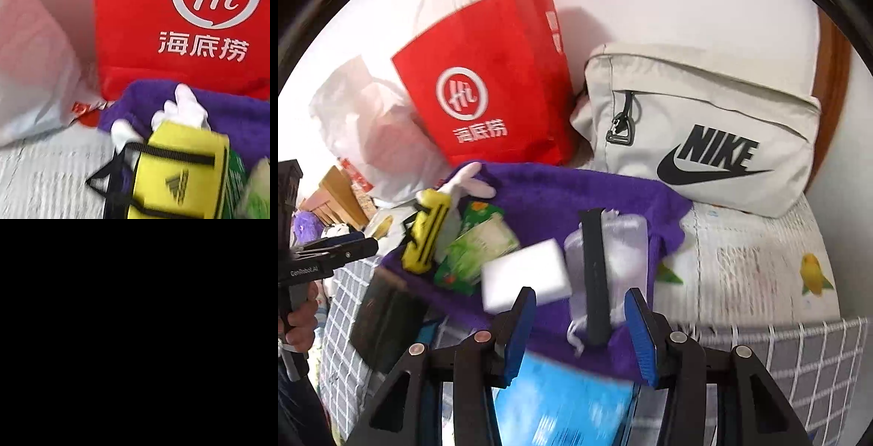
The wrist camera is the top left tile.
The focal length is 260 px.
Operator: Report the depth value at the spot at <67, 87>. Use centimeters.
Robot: about 28.2cm
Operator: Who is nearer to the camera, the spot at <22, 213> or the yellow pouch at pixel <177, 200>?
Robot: the yellow pouch at pixel <177, 200>
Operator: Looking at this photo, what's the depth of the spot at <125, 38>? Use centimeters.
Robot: about 26.9cm
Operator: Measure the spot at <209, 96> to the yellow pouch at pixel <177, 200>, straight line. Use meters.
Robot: about 0.150m
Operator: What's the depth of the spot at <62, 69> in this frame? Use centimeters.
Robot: about 26.9cm
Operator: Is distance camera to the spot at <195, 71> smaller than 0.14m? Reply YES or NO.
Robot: NO
